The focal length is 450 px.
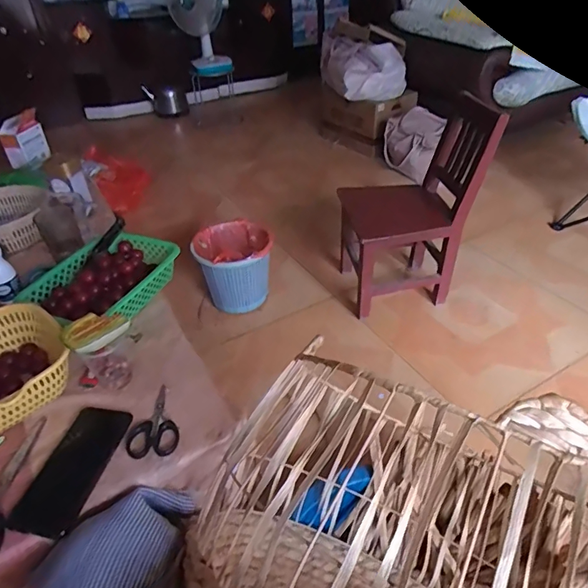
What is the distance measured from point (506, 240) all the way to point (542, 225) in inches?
8.99

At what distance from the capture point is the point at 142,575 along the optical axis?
44.9 centimetres

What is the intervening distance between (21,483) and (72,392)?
0.137m

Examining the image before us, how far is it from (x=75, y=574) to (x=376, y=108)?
7.112 ft

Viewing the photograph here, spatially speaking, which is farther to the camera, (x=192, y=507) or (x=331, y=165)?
(x=331, y=165)

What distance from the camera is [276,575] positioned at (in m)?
0.723

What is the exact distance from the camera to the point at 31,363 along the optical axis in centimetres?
66.6

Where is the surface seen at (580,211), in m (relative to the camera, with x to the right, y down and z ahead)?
(1.075, -0.310, 1.678)

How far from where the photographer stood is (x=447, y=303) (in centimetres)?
138.8

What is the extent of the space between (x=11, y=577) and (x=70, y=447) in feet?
0.473

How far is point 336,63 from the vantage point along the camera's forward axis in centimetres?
214.5

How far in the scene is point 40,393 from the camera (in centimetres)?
59.2

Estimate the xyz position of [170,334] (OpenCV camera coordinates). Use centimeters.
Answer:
(-19.8, 6.6, 72.0)

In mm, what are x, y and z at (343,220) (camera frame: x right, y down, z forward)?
(167, -246, 1502)

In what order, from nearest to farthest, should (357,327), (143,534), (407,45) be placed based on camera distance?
(143,534) → (357,327) → (407,45)

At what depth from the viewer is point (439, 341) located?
4.314 ft

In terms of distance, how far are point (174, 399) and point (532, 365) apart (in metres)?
1.001

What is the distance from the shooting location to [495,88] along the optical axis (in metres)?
1.918

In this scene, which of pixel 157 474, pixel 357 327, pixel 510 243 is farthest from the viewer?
pixel 510 243

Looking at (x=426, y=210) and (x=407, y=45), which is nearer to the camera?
(x=426, y=210)

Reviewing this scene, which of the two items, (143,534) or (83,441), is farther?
(83,441)

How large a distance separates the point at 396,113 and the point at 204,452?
202.3 cm

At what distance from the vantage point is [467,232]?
5.227ft
